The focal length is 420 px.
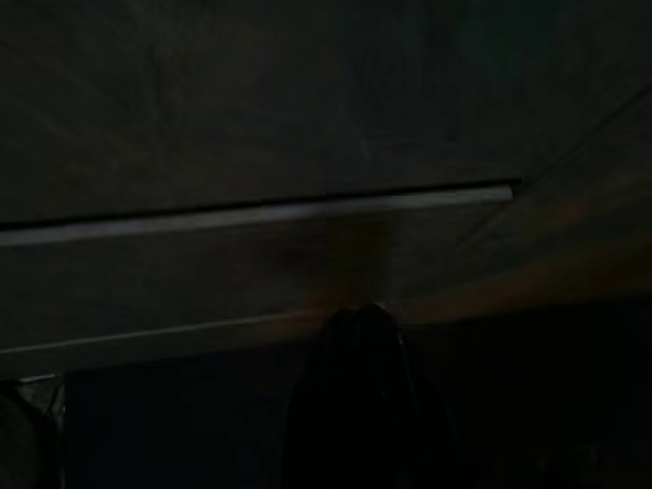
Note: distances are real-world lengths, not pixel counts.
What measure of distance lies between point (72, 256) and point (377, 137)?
0.155 metres

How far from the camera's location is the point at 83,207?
15.3cm

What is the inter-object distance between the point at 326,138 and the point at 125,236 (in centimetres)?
10.6

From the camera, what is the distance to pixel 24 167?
0.125 meters

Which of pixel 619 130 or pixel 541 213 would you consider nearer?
pixel 619 130

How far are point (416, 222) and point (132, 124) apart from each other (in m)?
0.149

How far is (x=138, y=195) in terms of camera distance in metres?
0.150

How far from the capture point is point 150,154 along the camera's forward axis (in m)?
0.128

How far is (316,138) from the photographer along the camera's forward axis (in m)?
0.134

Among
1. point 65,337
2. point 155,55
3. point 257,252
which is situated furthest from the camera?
point 65,337

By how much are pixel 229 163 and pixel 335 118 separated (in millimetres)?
40

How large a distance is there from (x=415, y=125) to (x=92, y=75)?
3.66 inches

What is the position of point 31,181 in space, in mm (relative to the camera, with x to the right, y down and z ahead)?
(-100, -20, 132)

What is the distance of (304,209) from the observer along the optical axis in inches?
7.26

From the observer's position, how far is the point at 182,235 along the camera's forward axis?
18.9 cm

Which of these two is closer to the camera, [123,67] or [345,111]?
[123,67]

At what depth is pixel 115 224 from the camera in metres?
0.172

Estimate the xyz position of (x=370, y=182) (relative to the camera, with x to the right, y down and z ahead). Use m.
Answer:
(0.014, -0.024, 0.170)

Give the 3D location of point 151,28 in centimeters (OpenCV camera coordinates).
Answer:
(-4.0, -4.6, 8.7)

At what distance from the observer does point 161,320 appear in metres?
0.363

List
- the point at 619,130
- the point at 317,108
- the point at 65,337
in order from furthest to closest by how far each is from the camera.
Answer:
the point at 65,337
the point at 619,130
the point at 317,108

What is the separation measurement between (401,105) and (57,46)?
8.8 centimetres
